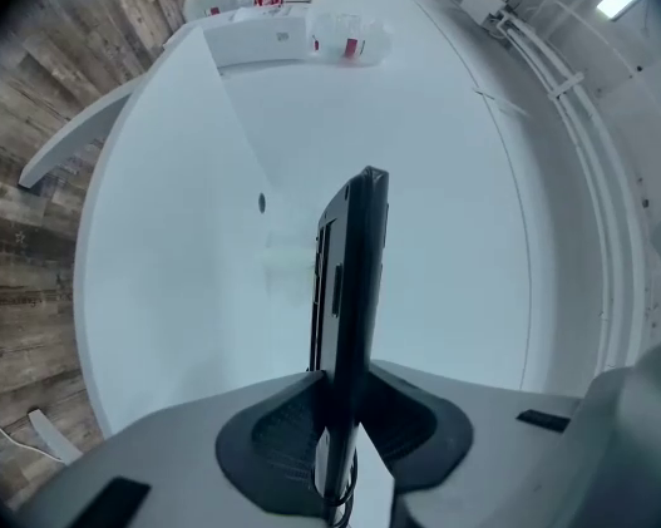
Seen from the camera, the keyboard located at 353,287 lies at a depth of 3 inches.
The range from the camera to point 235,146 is 15 inches.
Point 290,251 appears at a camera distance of 29 inches.
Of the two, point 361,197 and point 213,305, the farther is point 213,305.
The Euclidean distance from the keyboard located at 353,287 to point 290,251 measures 26 inches.
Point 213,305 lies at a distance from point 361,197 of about 14 inches.
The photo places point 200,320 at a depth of 11 inches.
